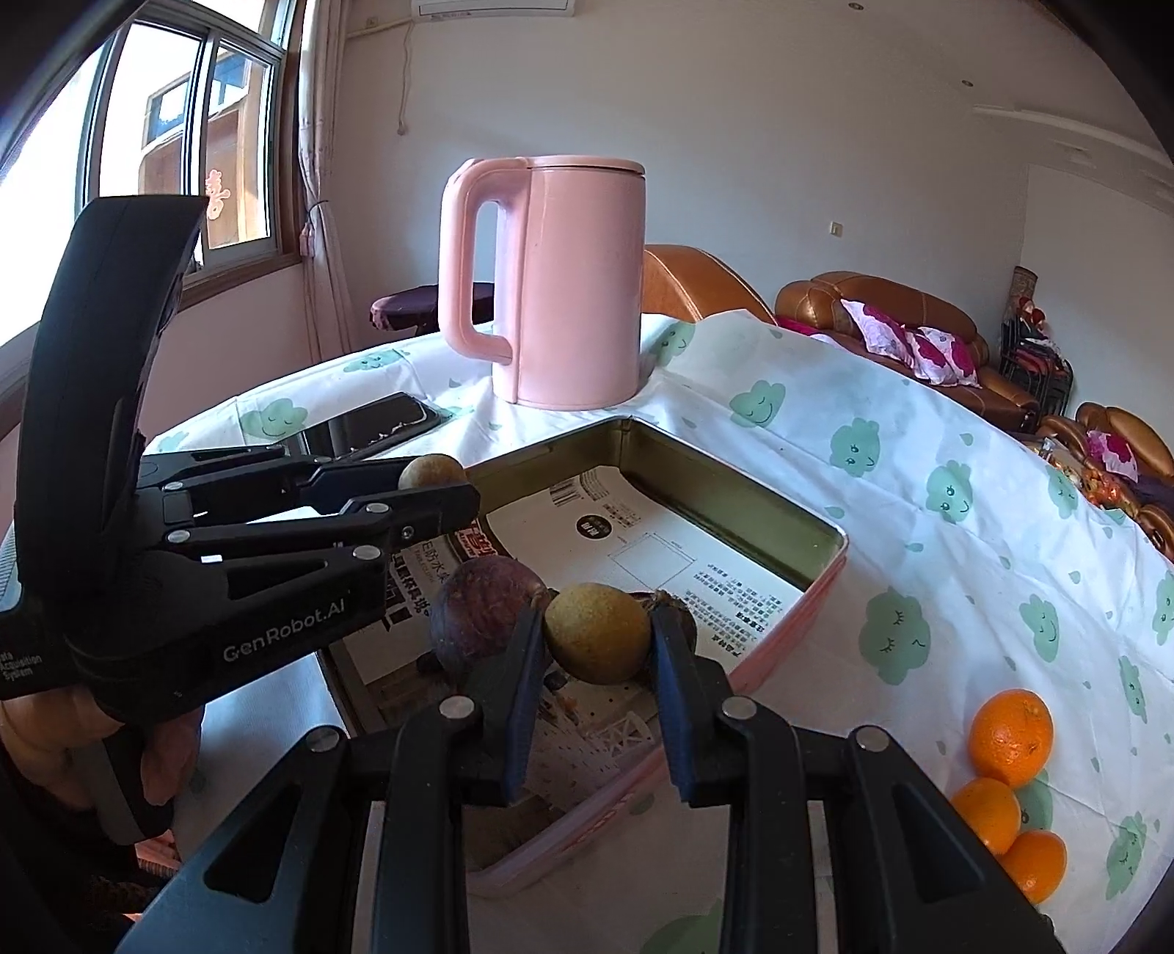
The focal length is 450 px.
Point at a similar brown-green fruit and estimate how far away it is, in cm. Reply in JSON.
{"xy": [596, 627], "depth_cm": 10.2}
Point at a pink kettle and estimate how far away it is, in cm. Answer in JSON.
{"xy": [564, 343], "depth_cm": 34.6}
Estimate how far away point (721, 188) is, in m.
1.95
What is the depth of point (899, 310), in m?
2.17
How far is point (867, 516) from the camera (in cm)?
26.7
